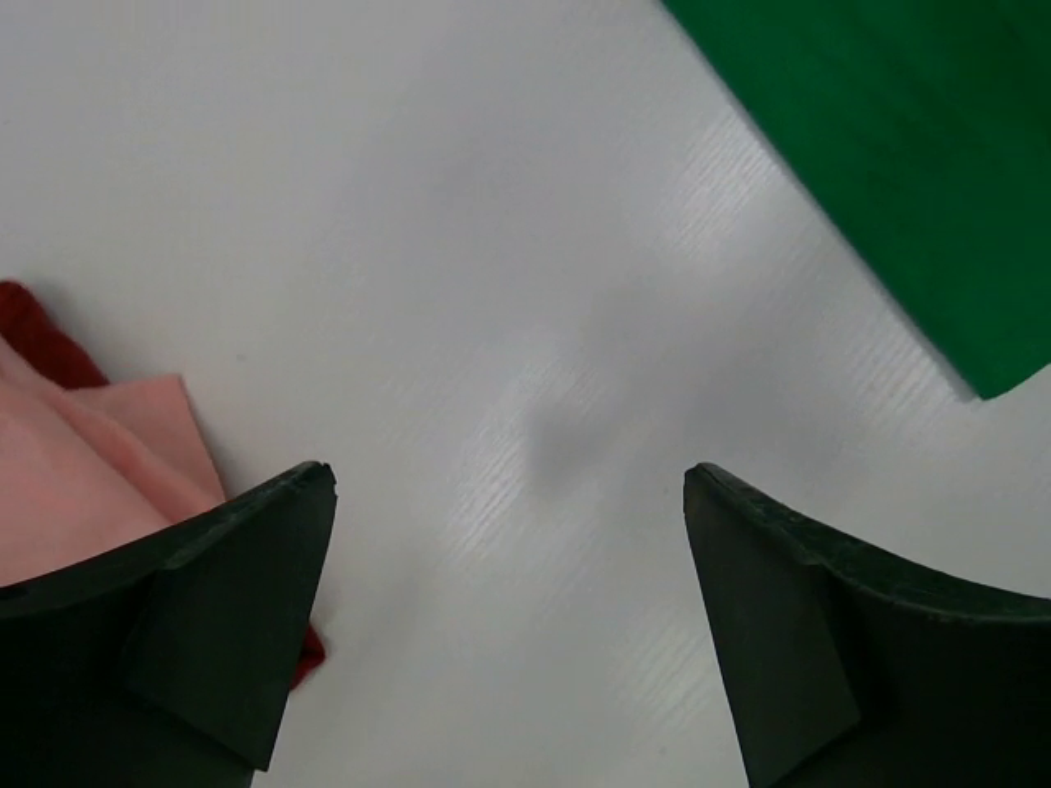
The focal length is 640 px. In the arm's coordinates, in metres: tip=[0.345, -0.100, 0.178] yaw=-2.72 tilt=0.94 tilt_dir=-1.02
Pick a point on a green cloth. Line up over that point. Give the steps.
Green cloth: at (907, 107)
Where the gripper would land: (582, 448)
Error right in the image ≈ 0.151 m
Error up in the image ≈ 0.153 m
Image right, in the arm's axes = (cos(yaw), sin(yaw)) = (cos(-2.72), sin(-2.72)) = (-0.912, -0.409)
Image up, in the arm's axes = (-sin(yaw), cos(yaw)) = (0.409, -0.912)
Move = error right × image right + error up × image up = 0.151 × (-0.912, -0.409) + 0.153 × (0.409, -0.912) = (-0.075, -0.201) m
Goal = tip + move = (0.345, -0.100) + (-0.075, -0.201) = (0.270, -0.301) m
Length of the move = √((-0.075)² + (-0.201)²) = 0.215 m
Lined up already (within 0.02 m)? 0.215 ≥ 0.02, so no
